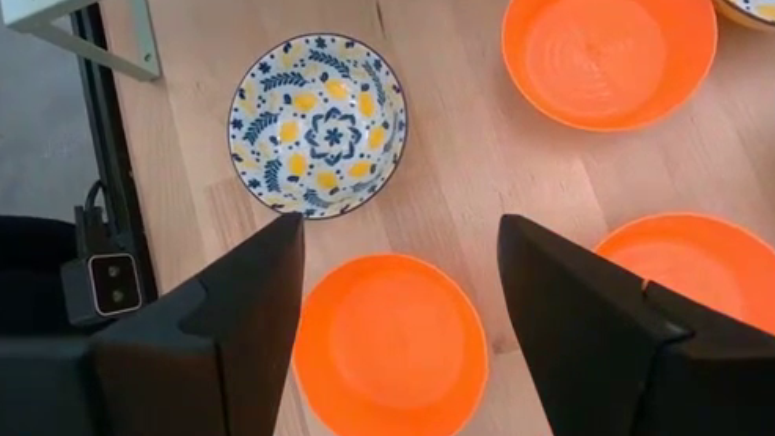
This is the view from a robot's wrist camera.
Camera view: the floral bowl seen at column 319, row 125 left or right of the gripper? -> Left, I think.
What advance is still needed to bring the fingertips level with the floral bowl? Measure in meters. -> Around 0.273 meters to go.
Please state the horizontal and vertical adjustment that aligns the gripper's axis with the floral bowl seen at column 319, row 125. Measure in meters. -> The gripper should go 0.039 meters to the left and 0.054 meters down.
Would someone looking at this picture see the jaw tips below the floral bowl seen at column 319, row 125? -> Yes.
